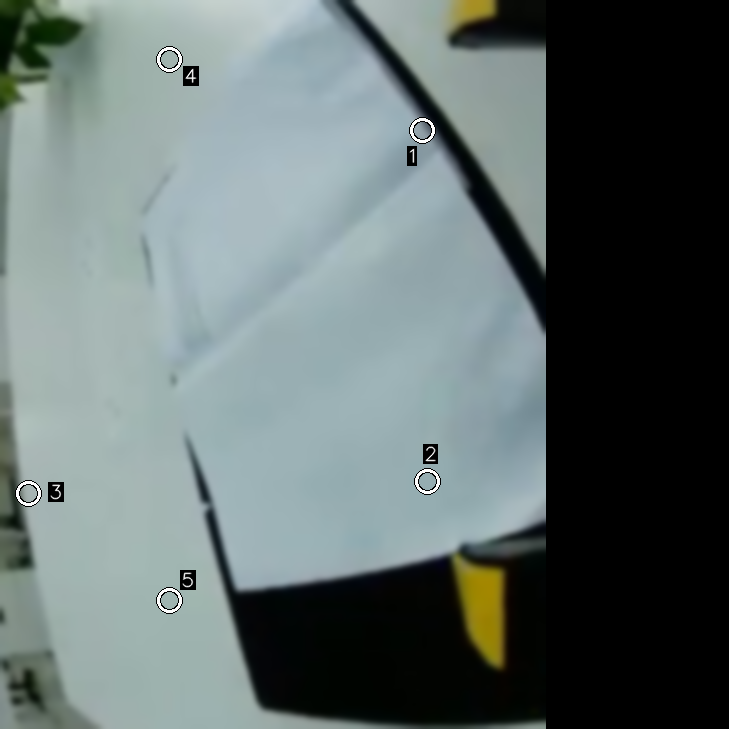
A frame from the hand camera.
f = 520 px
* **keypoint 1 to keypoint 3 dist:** 0.990 meters.
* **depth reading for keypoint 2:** 0.257 meters.
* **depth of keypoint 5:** 0.478 meters.
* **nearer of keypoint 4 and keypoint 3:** Keypoint 4.
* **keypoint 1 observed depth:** 0.242 meters.
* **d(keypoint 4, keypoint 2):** 0.494 meters.
